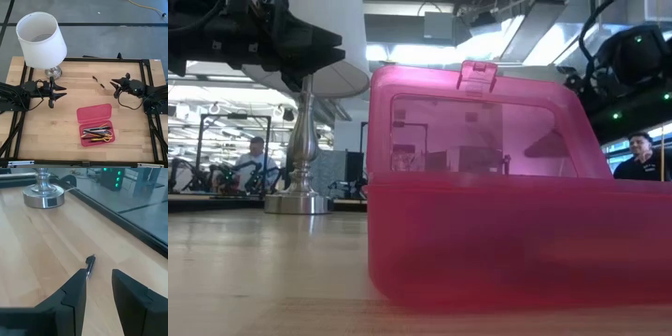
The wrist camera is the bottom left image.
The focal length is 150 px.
* **the pen @ (x=89, y=265) forward offset from the gripper tips along the approach axis:** 154 mm
* **the pen @ (x=89, y=265) sideways correction:** left: 7 mm
